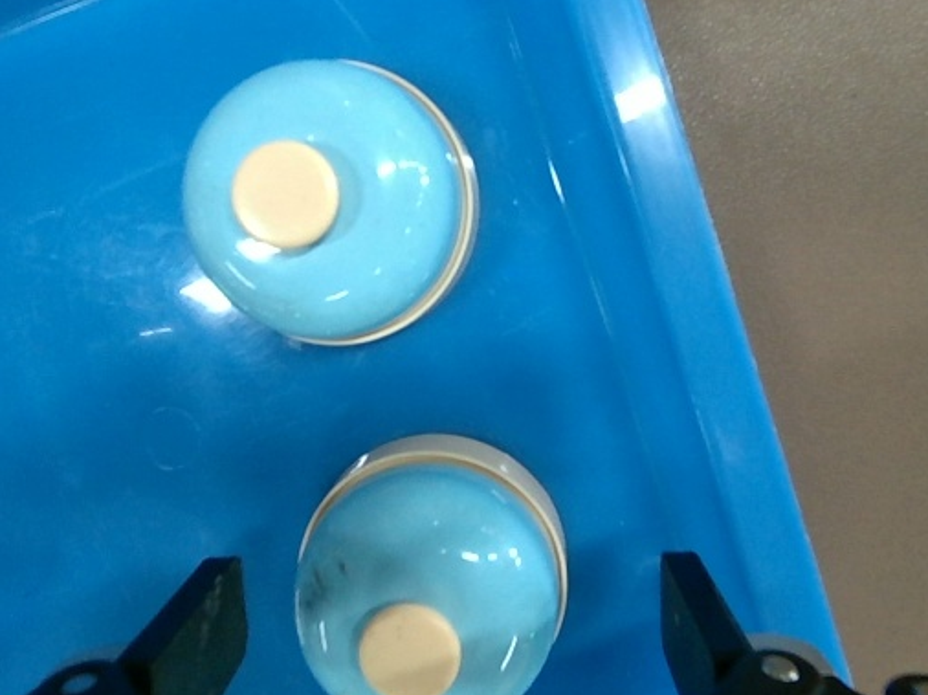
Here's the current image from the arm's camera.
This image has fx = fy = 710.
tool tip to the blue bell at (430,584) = 1.2 in
